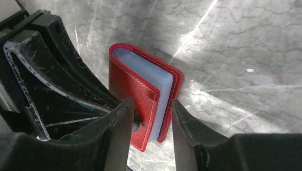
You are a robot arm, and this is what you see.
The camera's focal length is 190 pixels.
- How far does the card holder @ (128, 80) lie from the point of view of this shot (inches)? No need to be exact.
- ~7 inches.
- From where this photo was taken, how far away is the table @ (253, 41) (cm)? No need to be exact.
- ~12 centimeters.
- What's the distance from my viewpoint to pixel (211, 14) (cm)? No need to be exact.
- ~13 centimeters.
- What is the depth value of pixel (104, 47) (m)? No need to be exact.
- ~0.22 meters.
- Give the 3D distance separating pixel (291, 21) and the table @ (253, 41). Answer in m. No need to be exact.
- ~0.02 meters.
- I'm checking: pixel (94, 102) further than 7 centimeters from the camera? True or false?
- True.
